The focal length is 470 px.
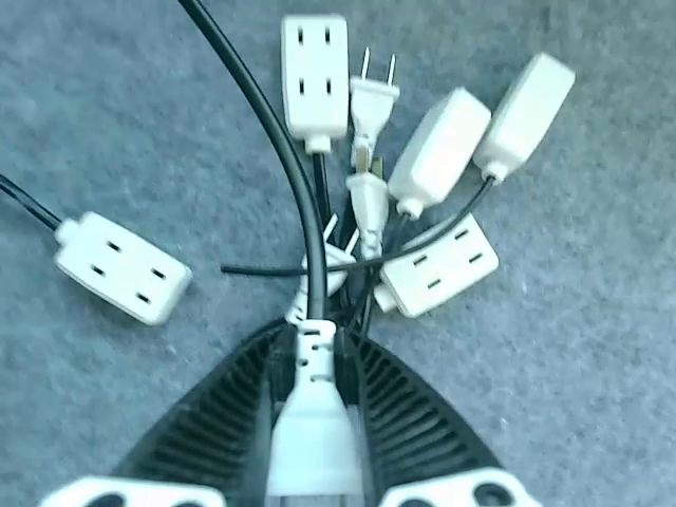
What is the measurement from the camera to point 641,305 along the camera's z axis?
234 mm

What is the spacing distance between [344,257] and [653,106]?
173mm

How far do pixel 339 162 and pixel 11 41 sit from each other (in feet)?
0.534

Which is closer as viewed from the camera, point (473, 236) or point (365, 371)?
point (365, 371)

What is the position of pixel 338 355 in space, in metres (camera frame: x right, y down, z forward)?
(-0.003, 0.025, 0.118)

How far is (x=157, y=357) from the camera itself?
222 mm

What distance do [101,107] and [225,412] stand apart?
18.7 centimetres

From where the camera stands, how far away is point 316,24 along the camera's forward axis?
0.685ft

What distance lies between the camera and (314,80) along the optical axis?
8.24 inches

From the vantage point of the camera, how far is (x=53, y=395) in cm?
21.9

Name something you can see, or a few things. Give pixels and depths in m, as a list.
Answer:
- loose plug [372, 100]: 0.218 m
- socket block [314, 74]: 0.209 m

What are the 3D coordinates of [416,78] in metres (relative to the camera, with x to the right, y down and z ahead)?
(0.032, -0.085, 0.231)

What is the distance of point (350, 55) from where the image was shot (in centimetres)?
23.0

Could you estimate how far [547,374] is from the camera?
0.230 meters

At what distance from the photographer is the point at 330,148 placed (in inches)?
8.69

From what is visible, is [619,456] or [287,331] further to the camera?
[619,456]
